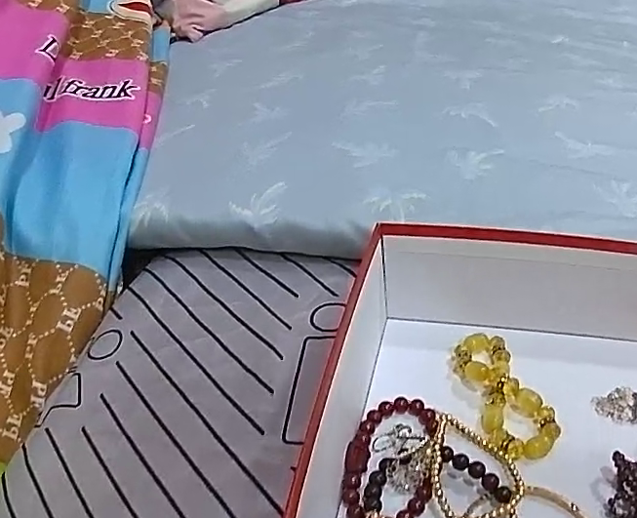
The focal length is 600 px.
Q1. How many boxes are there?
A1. There is one box.

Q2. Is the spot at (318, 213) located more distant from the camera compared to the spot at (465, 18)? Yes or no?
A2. No.

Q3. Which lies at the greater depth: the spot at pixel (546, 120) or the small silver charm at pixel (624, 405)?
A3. The spot at pixel (546, 120).

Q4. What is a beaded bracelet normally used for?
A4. It is normally worn around the wrist as jewelry.

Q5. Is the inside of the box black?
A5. No, the inside of the box is white.

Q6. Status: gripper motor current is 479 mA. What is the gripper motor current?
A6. The gripper motor current is 479 mA.

